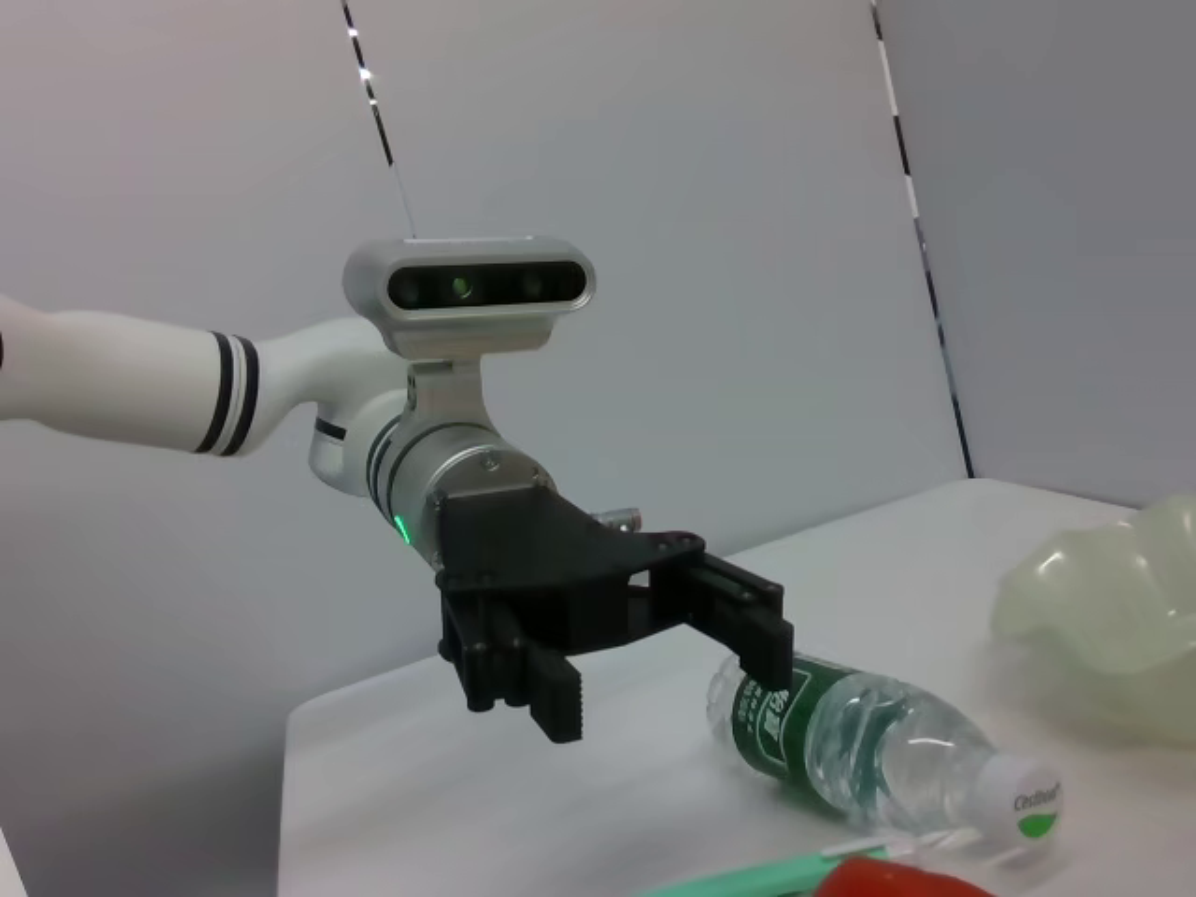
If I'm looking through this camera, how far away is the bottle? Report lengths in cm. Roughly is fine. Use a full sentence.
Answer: Measured from the camera, the bottle is 46cm away.
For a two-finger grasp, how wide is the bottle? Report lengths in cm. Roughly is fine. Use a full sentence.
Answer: Measured across, the bottle comes to 6cm.
